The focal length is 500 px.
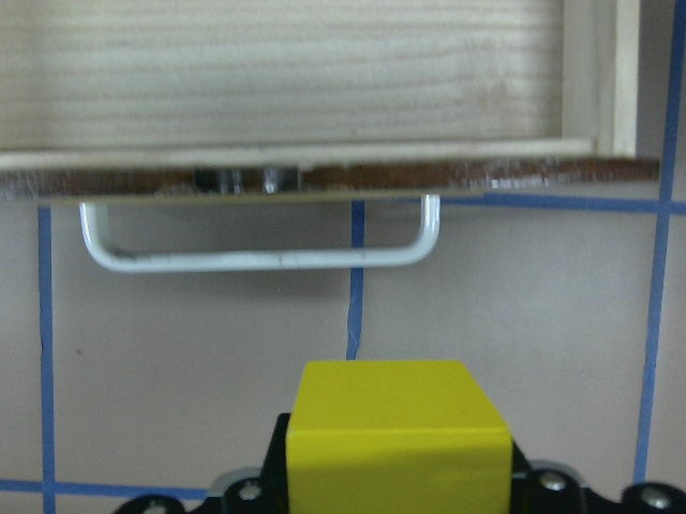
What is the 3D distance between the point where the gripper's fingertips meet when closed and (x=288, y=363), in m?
0.244

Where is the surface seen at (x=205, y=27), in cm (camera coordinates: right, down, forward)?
(-7.2, -11.8, 25.3)

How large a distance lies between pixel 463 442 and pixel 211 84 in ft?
0.715

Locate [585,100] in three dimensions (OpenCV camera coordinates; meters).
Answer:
(0.112, -0.075, 0.233)

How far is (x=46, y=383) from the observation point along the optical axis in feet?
1.307

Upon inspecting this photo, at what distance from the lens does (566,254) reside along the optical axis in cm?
38.7

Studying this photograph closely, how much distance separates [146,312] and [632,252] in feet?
1.261

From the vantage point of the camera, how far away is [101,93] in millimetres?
256

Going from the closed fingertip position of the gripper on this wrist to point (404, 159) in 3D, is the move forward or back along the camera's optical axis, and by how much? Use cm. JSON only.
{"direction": "forward", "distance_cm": 4.0}

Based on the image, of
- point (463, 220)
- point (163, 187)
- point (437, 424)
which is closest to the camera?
point (437, 424)

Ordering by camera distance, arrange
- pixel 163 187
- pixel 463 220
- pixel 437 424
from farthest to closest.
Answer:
pixel 463 220 → pixel 163 187 → pixel 437 424

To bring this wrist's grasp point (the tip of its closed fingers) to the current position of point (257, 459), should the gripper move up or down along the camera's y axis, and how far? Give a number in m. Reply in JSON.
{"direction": "down", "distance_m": 0.105}

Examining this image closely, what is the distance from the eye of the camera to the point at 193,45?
254 mm

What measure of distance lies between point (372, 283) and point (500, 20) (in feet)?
0.671

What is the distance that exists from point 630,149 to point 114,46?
25.0cm

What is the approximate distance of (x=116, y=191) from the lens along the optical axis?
0.198 metres

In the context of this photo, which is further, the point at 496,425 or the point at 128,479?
the point at 128,479

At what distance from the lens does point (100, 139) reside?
25.8cm

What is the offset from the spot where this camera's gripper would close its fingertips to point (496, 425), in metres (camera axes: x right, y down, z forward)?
(0.022, -0.019, -0.047)

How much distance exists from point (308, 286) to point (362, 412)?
27.6cm

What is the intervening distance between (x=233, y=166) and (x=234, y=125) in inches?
2.66

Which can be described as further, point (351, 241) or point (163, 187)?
point (351, 241)

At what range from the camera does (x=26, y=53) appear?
0.254 meters

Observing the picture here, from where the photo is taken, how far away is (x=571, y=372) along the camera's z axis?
394mm

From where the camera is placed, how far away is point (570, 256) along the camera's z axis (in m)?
0.387

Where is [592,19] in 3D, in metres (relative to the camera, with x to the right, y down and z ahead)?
(0.113, -0.110, 0.226)

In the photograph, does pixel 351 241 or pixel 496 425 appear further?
pixel 351 241
